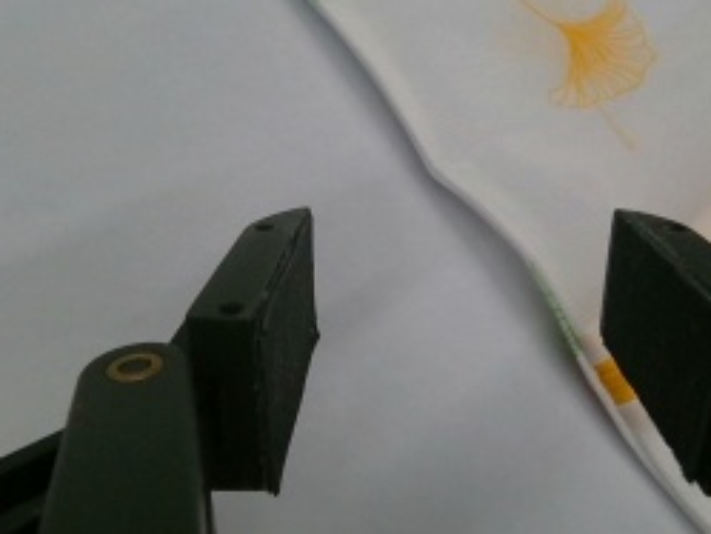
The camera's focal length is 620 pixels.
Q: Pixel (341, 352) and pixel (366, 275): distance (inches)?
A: Close to 0.8 in.
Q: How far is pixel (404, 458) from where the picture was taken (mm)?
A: Pixel (404, 458) sits about 140 mm away.
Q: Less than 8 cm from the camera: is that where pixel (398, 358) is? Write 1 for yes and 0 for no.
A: 0
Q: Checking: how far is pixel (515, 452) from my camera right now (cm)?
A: Estimated at 14.6 cm.
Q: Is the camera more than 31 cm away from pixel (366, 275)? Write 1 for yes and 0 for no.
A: 0
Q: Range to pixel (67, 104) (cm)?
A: I'd say 14.8 cm.
